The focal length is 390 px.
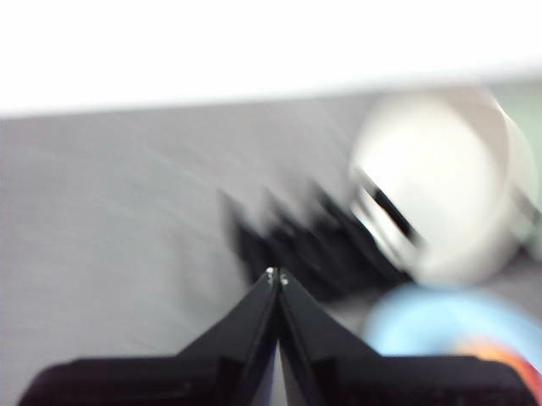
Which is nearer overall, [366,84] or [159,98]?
[159,98]

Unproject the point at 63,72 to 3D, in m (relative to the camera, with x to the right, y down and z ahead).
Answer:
(-0.365, -0.231, 0.693)

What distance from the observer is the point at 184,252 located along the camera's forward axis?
0.463 meters

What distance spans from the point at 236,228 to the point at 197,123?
0.942 feet

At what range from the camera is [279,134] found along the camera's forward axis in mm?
690

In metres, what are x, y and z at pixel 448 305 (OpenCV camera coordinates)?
(0.188, 0.109, 0.409)

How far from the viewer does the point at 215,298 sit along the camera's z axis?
0.413 metres

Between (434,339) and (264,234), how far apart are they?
0.224 meters

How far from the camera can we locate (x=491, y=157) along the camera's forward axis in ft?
1.269

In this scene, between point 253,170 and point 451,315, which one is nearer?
point 451,315

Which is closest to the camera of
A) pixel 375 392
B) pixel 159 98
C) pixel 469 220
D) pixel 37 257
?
pixel 375 392

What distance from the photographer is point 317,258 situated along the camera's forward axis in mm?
447

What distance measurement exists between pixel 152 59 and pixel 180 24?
0.082 m

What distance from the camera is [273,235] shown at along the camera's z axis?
484mm

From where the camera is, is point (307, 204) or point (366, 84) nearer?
point (307, 204)

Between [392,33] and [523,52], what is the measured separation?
370 mm

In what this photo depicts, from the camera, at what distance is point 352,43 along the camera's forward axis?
79.3 centimetres

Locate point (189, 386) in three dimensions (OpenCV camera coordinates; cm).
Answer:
(-1.1, 2.5, 5.2)

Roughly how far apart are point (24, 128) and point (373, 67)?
0.684m

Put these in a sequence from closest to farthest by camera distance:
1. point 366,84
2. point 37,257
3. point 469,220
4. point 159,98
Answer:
point 469,220, point 37,257, point 159,98, point 366,84

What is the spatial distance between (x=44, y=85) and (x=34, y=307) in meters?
0.465

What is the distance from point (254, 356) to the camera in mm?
83

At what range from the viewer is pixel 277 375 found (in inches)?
13.87
